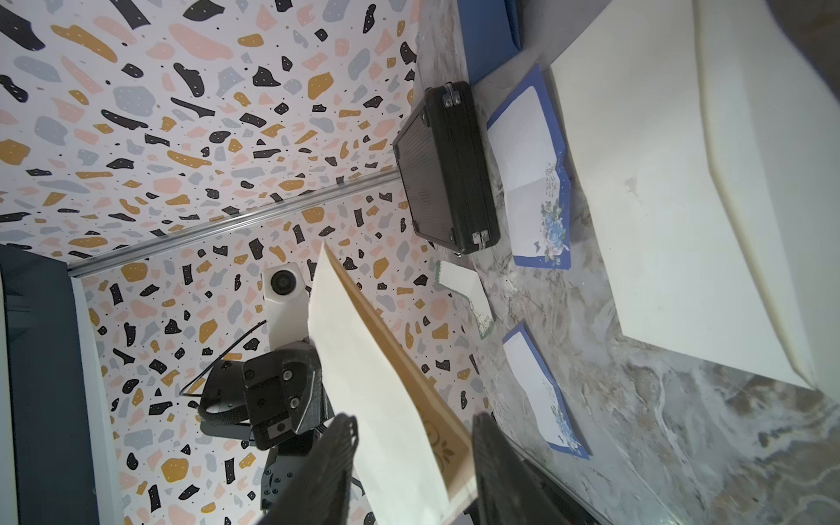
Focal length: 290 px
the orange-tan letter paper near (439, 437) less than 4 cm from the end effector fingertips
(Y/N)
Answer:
Y.
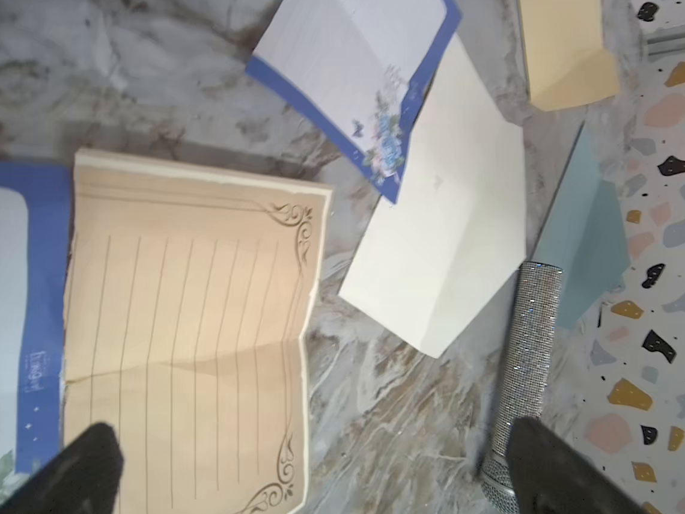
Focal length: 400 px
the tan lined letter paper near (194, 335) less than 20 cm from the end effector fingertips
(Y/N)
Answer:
Y.
